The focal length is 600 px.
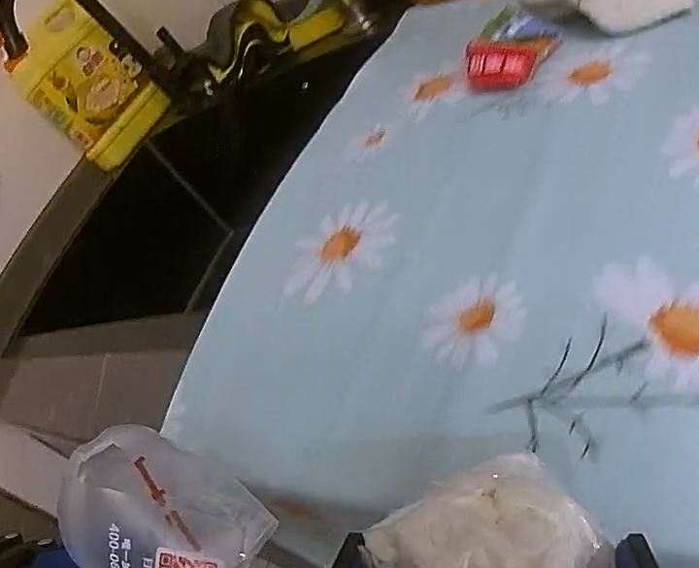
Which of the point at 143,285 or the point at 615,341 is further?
the point at 143,285

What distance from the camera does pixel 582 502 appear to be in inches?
5.86

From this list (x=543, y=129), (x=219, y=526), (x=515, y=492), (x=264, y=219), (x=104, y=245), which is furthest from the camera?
(x=104, y=245)

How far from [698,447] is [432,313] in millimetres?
116

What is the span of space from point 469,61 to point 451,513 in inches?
11.20

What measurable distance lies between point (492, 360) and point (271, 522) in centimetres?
9.2

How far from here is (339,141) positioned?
1.238 ft

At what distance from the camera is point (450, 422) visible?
19.3 centimetres

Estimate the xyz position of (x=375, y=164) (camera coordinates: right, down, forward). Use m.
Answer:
(0.012, -0.067, 0.333)

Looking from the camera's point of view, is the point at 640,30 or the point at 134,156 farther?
the point at 134,156

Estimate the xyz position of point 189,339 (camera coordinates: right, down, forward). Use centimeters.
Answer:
(-9.1, 2.8, 33.1)

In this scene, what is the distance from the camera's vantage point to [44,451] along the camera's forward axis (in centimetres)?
68.6

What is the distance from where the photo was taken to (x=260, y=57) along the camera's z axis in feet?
2.00

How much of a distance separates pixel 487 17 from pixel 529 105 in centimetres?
15.2

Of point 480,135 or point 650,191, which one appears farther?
point 480,135

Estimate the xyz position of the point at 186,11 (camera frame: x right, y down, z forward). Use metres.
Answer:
(-0.234, -0.371, 0.730)

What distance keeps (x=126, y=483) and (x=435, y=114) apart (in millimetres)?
257

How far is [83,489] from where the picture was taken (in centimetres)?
16.9

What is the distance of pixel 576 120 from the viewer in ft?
0.86

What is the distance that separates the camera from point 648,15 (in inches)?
11.00

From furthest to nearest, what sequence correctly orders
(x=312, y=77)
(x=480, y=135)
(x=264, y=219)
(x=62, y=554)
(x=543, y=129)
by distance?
(x=312, y=77) → (x=264, y=219) → (x=480, y=135) → (x=543, y=129) → (x=62, y=554)

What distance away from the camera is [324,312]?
0.27 meters

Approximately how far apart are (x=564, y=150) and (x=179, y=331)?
9.15 inches
